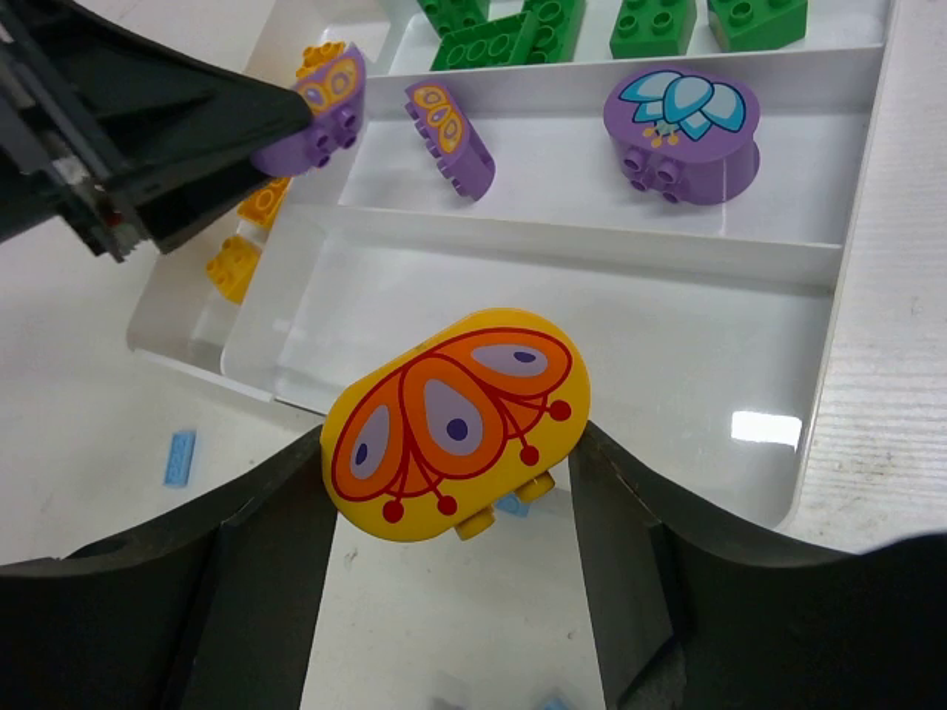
Which side edge of the image, left or right, would the small light blue brick at (182, 443) reach if pushed sideways along the longest route out?
Answer: right
Towing the purple brick at (678, 124) and the small light blue brick at (182, 443) away from the lens together, is the small light blue brick at (182, 443) the trailing one?
Answer: no
Loading items starting from the right side of the image, is the purple brick at (678, 124) loaded after or before the small light blue brick at (182, 443)?
Answer: before
If they were exactly equal in size, which would fill less of the frame: the purple brick at (678, 124) or the small light blue brick at (182, 443)?
Answer: the small light blue brick
